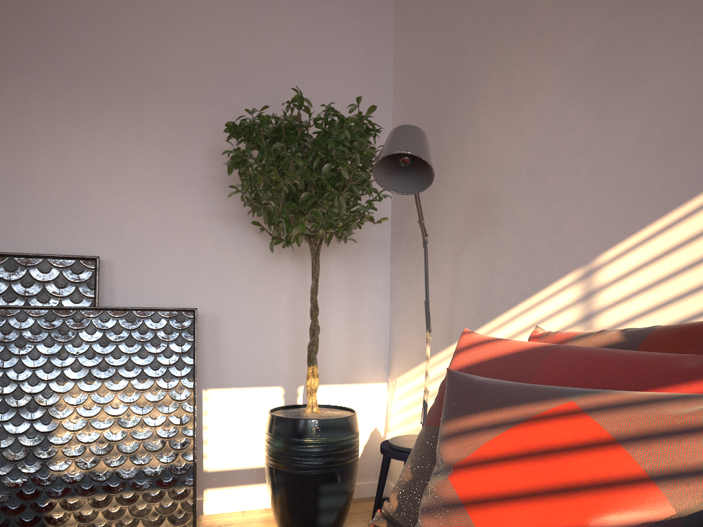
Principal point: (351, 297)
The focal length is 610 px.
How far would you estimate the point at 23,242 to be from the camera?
8.90 ft

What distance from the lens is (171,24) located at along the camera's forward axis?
2961 millimetres

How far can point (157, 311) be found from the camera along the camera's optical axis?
2766 millimetres

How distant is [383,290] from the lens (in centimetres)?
337

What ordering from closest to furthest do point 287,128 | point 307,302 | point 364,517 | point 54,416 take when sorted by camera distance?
point 54,416, point 287,128, point 364,517, point 307,302

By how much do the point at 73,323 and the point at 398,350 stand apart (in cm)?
160

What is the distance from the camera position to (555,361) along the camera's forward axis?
137 cm

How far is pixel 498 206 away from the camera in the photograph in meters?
2.45

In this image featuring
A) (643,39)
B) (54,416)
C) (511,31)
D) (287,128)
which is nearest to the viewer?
(643,39)

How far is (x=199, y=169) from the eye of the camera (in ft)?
9.85

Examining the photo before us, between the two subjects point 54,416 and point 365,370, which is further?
point 365,370

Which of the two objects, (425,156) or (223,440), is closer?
(425,156)

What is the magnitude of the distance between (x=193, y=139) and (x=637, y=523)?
8.69 feet

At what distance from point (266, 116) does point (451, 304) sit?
1.16m

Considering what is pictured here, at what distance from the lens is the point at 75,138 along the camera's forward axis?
2.80 m

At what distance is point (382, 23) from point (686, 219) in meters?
2.30

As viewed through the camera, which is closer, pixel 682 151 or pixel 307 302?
pixel 682 151

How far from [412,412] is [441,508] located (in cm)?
203

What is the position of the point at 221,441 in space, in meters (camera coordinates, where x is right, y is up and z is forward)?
(-0.65, -0.72, 3.03)

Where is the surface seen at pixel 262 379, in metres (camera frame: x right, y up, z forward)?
(-0.45, -0.42, 3.11)

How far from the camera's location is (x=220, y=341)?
3.03 meters

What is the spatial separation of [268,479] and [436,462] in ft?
5.39

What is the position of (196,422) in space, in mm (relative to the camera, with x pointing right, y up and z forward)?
(-701, -568, 2752)
